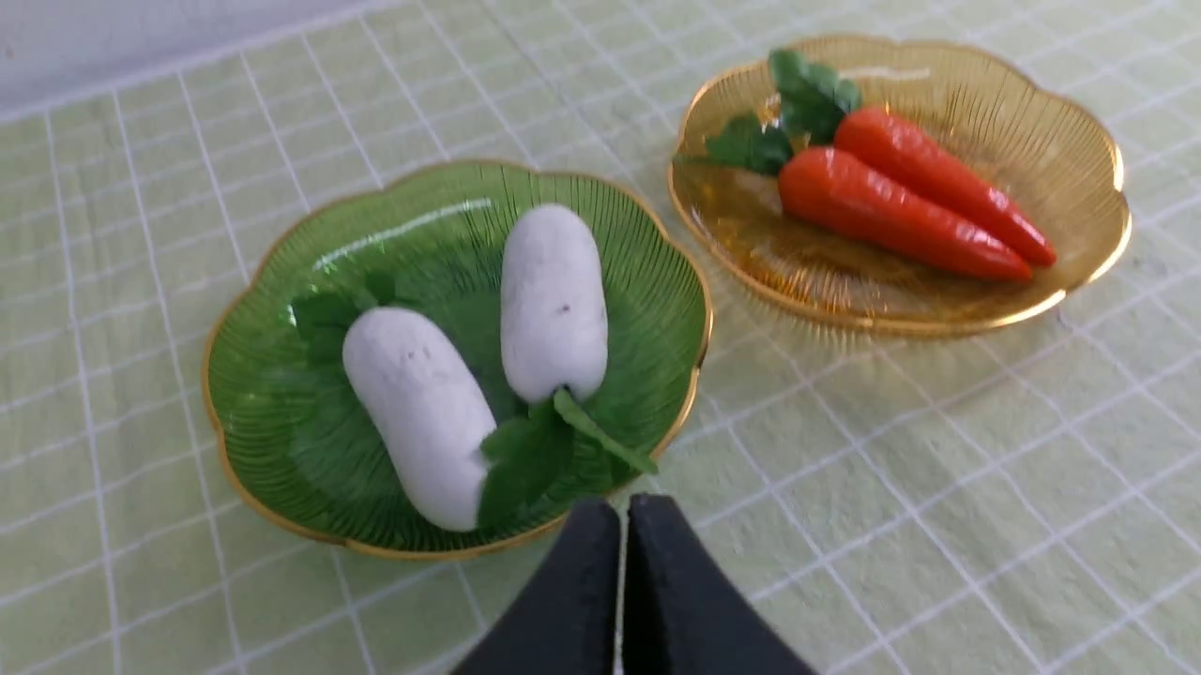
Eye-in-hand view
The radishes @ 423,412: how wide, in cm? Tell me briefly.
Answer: The width across the radishes @ 423,412 works out to 5 centimetres.
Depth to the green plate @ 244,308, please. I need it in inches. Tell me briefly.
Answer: The depth of the green plate @ 244,308 is 17 inches.
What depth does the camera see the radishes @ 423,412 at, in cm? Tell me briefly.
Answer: In camera coordinates, the radishes @ 423,412 has a depth of 37 centimetres.
